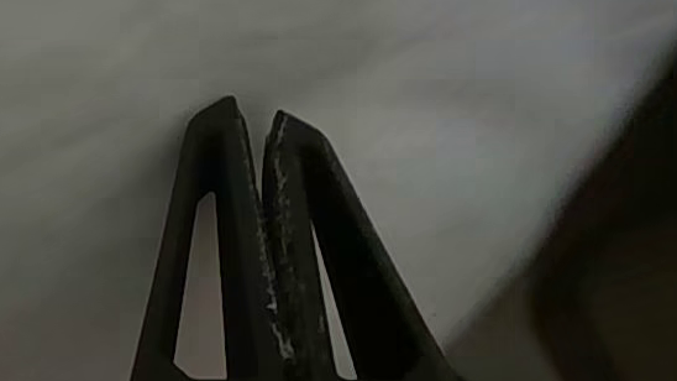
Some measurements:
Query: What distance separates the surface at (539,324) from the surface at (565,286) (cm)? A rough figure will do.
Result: 5 centimetres.
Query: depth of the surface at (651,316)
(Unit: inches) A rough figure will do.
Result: 23 inches.
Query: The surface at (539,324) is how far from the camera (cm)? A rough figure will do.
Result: 70 centimetres.
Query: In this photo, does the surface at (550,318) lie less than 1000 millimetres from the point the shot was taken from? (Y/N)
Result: Y.
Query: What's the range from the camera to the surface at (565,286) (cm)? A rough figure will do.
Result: 67 centimetres.
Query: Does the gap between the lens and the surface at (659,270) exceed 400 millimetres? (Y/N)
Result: Y.
